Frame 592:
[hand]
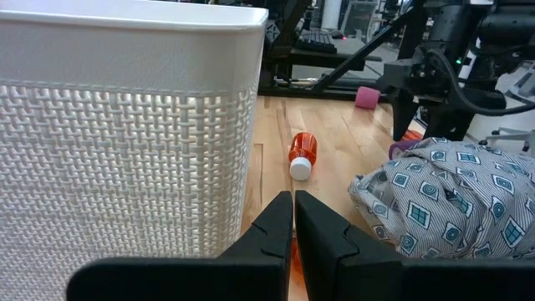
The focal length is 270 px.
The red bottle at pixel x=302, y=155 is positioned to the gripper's right.
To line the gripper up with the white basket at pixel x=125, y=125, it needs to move 3 inches to the left.
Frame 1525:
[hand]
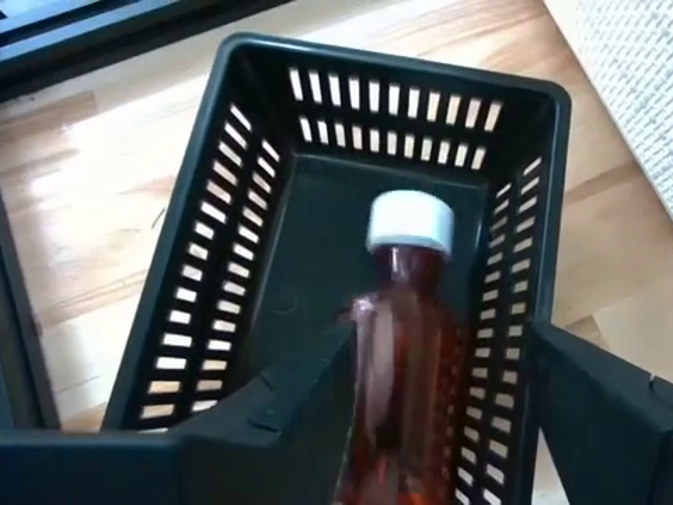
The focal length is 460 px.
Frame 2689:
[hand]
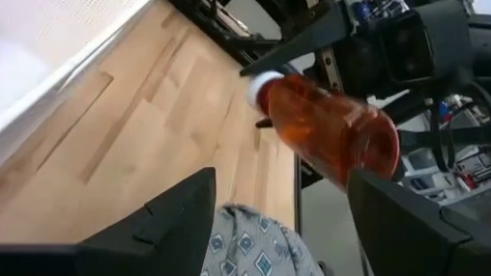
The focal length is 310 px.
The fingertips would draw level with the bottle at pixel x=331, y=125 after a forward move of 1 inch.
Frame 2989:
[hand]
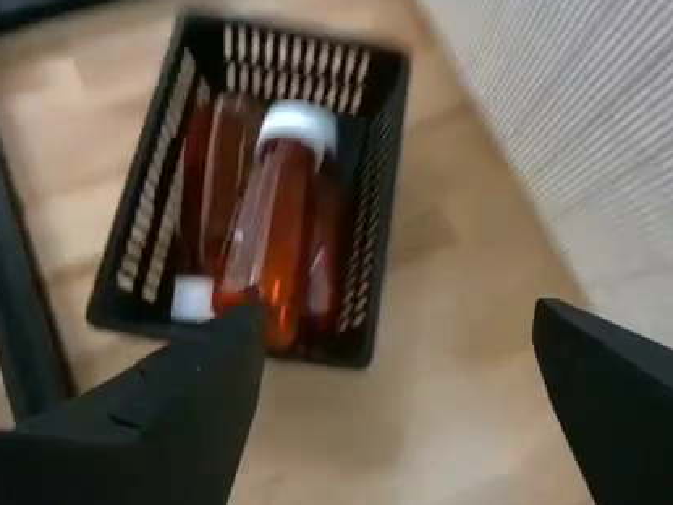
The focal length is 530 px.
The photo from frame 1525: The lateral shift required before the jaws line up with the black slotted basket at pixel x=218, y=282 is 3 inches to the left.
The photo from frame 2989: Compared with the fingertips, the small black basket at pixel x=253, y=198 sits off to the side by 2 inches to the left.
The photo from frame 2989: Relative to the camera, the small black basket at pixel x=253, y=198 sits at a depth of 9 inches.
